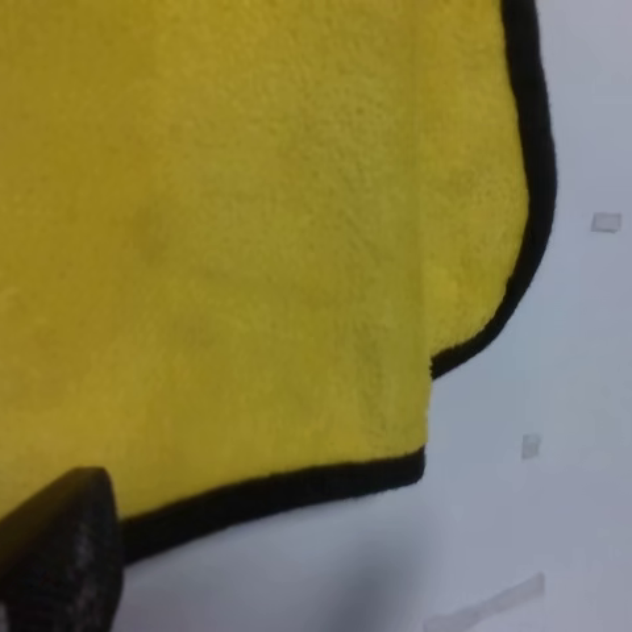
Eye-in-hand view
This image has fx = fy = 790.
- For alignment with the yellow towel @ (244, 210), what lateral step should the arm take in centimeters?
= 3.5 to the left
- If we only count the gripper's forward direction, how far is the yellow towel @ (244, 210) from the fingertips in centimeters?
= 7.3
- Does the robot need to move its hand up or down, as its camera sees things, to point at the yellow towel @ (244, 210)?
= up
